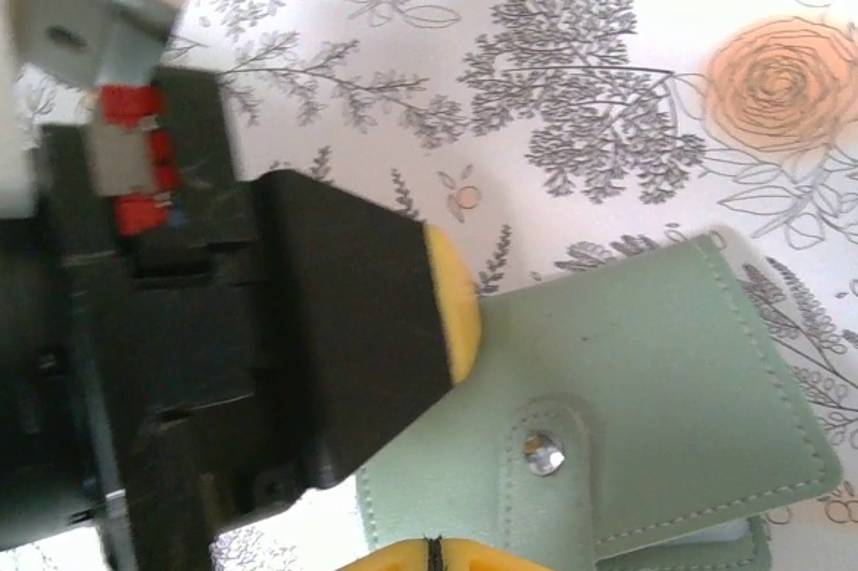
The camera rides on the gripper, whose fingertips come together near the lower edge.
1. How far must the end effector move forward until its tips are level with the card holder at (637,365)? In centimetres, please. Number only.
5.4
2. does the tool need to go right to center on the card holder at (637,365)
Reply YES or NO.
YES
